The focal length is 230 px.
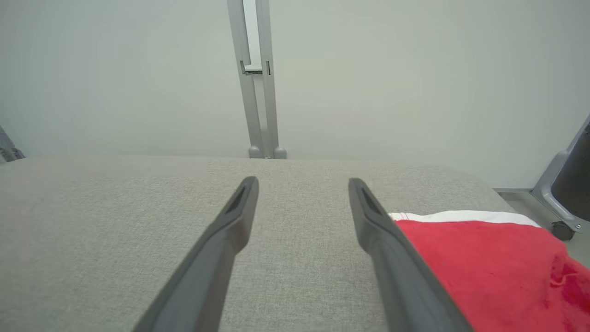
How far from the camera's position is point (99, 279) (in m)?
0.24

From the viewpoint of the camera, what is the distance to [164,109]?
2.353ft

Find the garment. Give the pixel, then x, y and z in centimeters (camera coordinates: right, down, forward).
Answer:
[483,262], at (15.3, 7.8, 17.9)

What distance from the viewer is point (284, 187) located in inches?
14.41

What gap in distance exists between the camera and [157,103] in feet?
2.32

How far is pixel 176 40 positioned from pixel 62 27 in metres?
0.34

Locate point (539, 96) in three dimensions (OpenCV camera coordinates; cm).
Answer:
(67.8, -19.3, 59.7)

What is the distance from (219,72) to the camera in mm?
642

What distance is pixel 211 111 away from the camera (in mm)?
709

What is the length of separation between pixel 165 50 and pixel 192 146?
302 millimetres

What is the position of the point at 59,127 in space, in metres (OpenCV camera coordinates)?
(-0.854, -0.140, 0.787)

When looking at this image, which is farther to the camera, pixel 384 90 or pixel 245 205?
pixel 384 90

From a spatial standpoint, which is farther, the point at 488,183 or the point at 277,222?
the point at 488,183

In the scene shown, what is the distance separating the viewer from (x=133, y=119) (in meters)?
0.75

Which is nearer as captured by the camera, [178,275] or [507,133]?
[178,275]

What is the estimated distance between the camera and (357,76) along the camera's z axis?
61.3 cm

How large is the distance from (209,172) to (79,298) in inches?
9.28

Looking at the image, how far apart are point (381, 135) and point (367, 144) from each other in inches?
2.01
